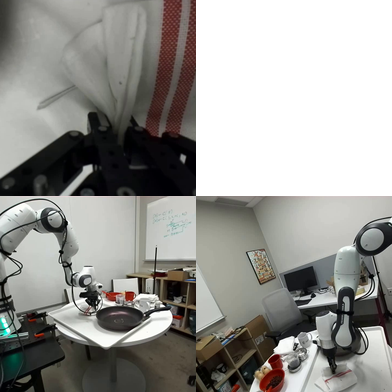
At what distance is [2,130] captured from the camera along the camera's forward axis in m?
0.19

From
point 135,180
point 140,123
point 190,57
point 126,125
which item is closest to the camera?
point 135,180

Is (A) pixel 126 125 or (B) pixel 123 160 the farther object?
(A) pixel 126 125

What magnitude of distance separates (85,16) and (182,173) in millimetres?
119

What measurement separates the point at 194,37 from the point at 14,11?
0.437ft

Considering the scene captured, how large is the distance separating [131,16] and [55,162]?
10.7 cm

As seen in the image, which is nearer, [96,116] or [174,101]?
[96,116]

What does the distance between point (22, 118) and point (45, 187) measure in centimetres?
11.7

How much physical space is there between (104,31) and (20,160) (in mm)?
161

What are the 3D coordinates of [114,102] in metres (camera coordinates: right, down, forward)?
(0.012, 0.003, 0.156)

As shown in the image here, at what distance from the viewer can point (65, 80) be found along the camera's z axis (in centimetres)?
17.2

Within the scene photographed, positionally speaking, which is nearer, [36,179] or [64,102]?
[36,179]

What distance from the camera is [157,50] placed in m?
0.16

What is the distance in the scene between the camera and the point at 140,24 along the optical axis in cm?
14.1

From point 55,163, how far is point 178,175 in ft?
0.17

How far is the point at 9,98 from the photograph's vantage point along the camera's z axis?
0.17m

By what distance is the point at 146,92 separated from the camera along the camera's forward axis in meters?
0.17

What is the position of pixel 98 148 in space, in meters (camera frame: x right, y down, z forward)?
(0.000, 0.026, 0.104)

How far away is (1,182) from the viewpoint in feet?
0.25

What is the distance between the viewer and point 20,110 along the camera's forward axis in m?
0.18

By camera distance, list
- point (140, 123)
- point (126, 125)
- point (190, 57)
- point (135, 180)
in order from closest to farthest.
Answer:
point (135, 180) < point (126, 125) < point (190, 57) < point (140, 123)

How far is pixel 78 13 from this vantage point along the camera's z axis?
148mm

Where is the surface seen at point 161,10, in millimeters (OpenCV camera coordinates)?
(44, -61, 146)
